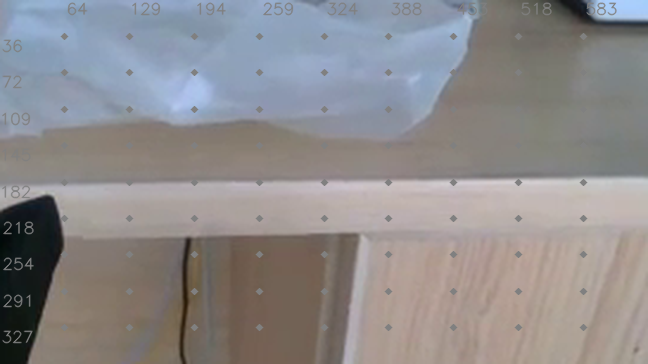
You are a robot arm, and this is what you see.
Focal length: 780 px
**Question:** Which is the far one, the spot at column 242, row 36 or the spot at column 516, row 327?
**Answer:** the spot at column 516, row 327

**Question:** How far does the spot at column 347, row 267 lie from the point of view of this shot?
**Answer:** 26 centimeters

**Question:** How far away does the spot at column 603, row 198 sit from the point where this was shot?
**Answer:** 25 centimeters

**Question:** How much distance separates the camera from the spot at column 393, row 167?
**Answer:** 24 centimeters

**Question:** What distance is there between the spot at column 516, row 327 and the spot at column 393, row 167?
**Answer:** 8 centimeters

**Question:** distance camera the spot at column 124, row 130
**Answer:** 25 centimeters

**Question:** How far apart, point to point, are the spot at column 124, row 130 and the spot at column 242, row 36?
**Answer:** 9 centimeters

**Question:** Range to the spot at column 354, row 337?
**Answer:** 27 centimeters

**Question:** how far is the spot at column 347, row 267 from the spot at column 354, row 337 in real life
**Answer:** 3 centimeters

